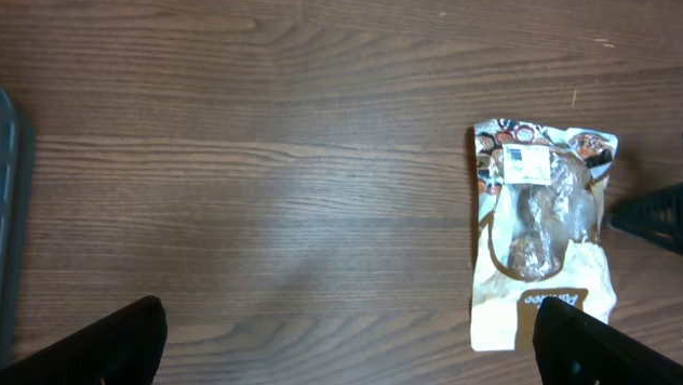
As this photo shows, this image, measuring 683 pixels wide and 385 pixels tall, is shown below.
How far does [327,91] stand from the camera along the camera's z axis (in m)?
0.35

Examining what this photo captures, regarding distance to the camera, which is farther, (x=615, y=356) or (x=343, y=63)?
(x=343, y=63)

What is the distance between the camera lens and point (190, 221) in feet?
1.02

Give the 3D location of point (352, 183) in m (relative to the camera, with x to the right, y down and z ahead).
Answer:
(0.011, -0.009, 0.341)

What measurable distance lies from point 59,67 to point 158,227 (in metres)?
0.16

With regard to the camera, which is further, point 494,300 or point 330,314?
point 494,300

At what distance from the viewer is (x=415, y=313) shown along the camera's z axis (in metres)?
0.34

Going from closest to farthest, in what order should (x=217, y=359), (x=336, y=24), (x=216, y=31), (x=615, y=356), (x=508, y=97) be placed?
(x=615, y=356)
(x=217, y=359)
(x=216, y=31)
(x=336, y=24)
(x=508, y=97)

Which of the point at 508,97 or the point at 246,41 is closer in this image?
the point at 246,41

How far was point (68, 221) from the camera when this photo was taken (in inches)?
11.52

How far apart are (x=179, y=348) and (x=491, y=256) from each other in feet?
0.99

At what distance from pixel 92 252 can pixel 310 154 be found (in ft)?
0.67

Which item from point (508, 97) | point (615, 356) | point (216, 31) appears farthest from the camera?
point (508, 97)

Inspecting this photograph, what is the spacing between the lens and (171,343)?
296 mm

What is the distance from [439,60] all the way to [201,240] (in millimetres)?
301

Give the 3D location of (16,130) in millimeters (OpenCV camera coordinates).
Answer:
(-261, -50, 281)

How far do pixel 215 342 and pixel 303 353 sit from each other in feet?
0.25

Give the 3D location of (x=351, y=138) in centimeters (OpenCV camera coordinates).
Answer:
(1.0, -5.3, 34.6)

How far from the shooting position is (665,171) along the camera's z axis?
41.3 centimetres

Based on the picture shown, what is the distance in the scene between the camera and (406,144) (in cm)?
35.6

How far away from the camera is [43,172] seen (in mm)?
294

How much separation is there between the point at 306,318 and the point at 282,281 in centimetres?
4.0

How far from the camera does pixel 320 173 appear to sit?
1.102ft
